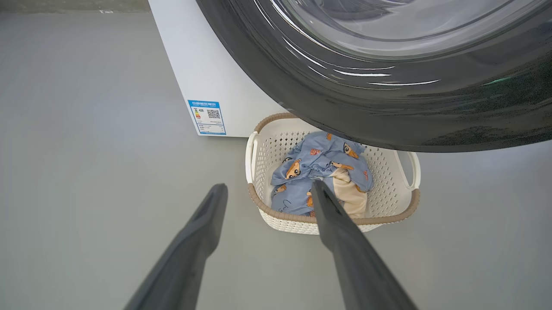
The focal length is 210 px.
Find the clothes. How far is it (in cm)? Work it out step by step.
Position in the image: (318, 168)
Edges: (275, 170), (372, 176)
Size in the image = √((372 − 275)² + (176 − 170)²) = 97 px
True size ≈ 19.4 cm
Distance = focal length × true size ÷ size in the image = 210 × 19.4 ÷ 97 = 42.0 cm
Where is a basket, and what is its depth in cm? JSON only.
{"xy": [293, 224], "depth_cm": 32.4}
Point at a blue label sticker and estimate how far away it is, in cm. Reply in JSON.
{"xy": [207, 117], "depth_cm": 45.9}
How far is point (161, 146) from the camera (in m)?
0.51
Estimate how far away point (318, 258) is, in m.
0.38
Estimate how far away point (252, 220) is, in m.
0.42
